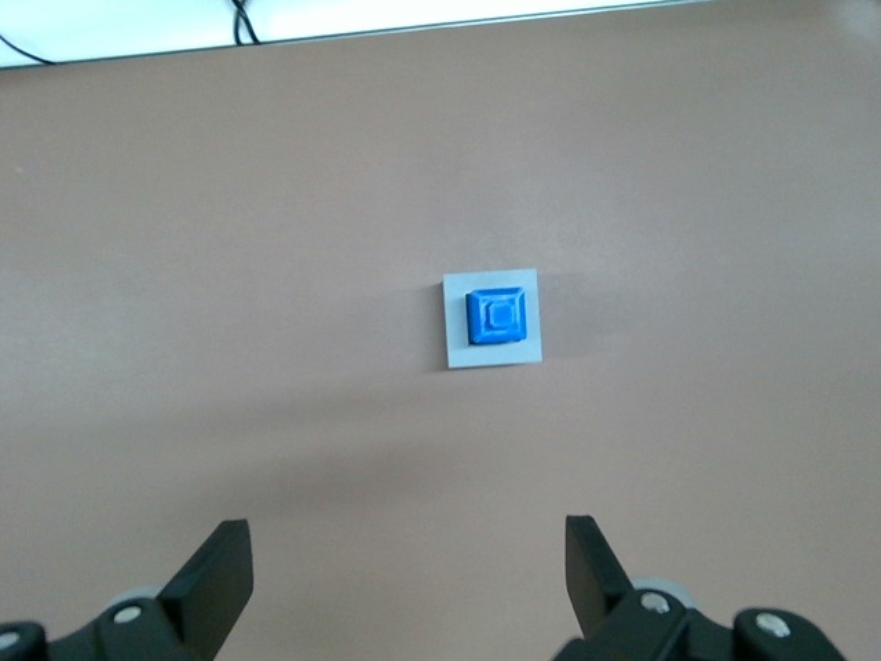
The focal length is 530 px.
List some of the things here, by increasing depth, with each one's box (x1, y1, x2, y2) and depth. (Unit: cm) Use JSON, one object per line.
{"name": "blue square block", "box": [467, 286, 527, 344], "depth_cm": 48.6}
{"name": "light blue square block", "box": [443, 269, 542, 369], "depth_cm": 51.4}

